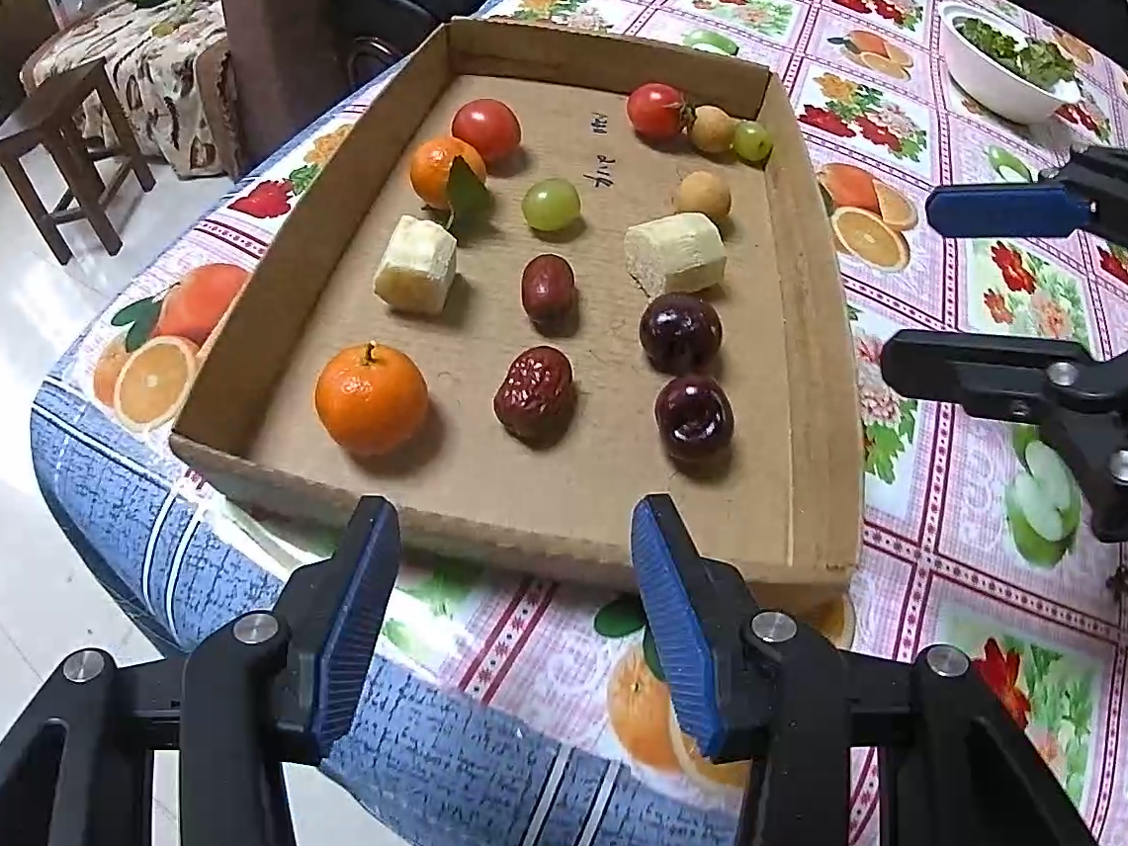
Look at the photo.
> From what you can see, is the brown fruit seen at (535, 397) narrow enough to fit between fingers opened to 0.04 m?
yes
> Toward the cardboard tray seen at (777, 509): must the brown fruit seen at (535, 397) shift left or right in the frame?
right
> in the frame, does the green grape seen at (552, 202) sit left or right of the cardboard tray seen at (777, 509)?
left
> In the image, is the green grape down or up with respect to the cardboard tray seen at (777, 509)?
up
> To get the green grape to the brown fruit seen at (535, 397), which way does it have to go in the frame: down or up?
down
